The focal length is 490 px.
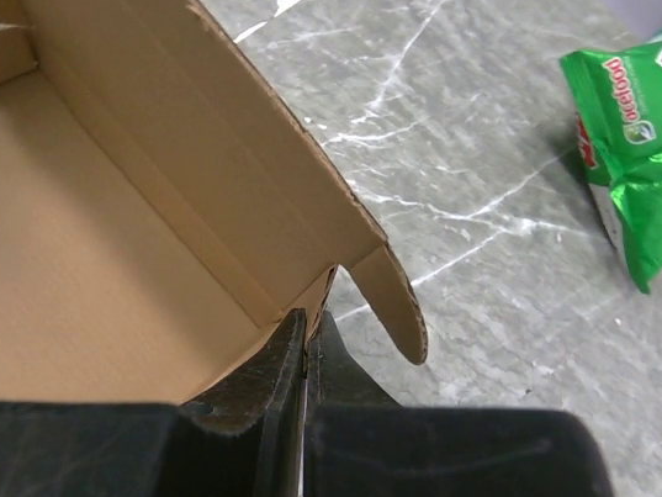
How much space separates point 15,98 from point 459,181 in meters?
0.276

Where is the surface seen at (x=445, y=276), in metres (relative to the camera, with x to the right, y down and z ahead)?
(0.075, 0.019, 0.319)

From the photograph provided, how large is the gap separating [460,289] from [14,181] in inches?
10.44

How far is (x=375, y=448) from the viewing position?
0.031 metres

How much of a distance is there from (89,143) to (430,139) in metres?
0.221

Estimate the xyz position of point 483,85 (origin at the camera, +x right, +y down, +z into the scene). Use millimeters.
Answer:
(120, -128, 384)

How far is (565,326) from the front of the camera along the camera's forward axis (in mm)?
343

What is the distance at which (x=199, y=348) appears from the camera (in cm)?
24.8

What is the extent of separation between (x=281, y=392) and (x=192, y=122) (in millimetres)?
116

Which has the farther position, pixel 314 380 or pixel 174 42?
pixel 174 42

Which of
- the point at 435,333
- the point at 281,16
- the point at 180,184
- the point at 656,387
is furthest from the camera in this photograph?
the point at 656,387

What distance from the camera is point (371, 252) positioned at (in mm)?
139

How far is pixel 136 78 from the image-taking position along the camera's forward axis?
0.584ft

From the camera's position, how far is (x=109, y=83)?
0.662 ft

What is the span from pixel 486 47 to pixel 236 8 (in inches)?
8.01

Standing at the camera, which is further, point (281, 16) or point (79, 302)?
point (281, 16)

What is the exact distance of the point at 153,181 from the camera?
24.0 cm

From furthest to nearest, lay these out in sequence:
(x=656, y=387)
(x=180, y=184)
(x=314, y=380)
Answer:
(x=656, y=387), (x=180, y=184), (x=314, y=380)

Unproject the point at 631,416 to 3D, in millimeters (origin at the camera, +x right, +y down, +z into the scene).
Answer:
(214, 119, 341)

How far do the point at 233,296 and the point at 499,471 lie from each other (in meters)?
0.237

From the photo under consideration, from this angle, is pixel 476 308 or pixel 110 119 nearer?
pixel 110 119

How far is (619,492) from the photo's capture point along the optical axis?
1.045 feet

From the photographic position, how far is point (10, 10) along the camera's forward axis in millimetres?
217
